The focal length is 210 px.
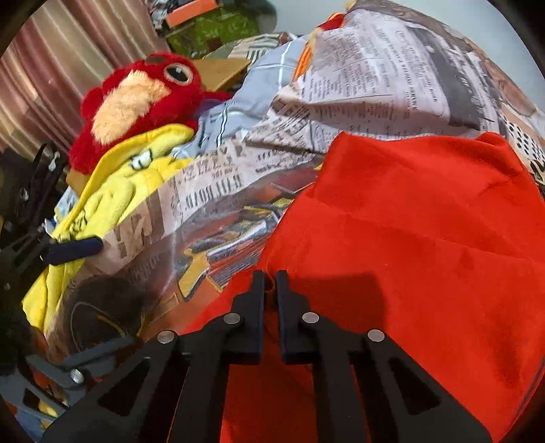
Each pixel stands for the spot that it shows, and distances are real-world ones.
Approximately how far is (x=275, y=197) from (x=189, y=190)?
0.09 m

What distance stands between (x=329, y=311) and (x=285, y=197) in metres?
0.12

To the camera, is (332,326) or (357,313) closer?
(332,326)

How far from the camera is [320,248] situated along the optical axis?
131mm

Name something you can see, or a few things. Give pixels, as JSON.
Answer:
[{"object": "curtain", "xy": [51, 68]}]

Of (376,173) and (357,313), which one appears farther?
(376,173)

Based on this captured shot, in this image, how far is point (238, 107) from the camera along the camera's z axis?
0.760 ft

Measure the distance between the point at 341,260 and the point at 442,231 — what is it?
0.264 ft

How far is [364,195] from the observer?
14.2cm

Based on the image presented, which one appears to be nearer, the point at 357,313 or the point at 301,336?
the point at 301,336

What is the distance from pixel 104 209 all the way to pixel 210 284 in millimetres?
136

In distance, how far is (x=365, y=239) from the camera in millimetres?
127

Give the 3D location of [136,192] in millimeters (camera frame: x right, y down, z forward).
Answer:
(-135, -36, 186)

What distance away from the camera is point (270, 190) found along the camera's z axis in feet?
0.67

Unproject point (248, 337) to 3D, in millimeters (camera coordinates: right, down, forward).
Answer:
(-7, 41, 69)

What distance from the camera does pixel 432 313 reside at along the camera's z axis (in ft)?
0.29

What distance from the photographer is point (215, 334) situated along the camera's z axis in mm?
66

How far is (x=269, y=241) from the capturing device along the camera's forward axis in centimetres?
14.4
